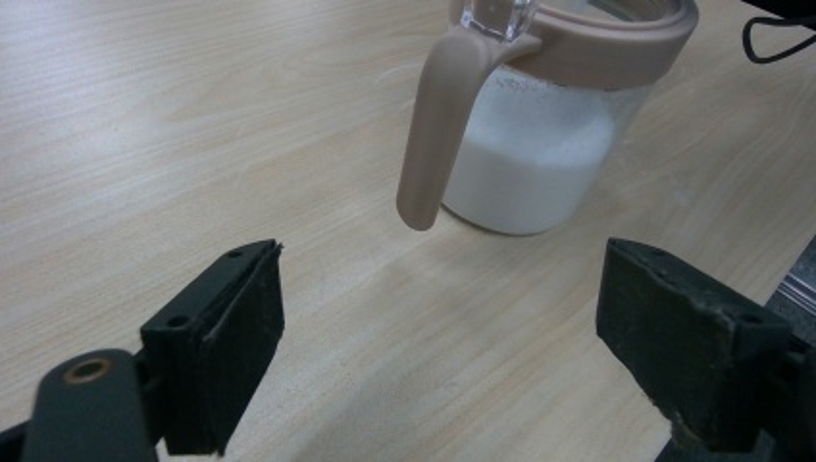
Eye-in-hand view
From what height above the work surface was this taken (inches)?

5.7

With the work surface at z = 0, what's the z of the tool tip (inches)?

2.1

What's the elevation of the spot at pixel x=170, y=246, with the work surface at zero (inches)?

0.0

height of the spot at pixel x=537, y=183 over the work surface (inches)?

1.3

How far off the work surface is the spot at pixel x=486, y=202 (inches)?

0.7

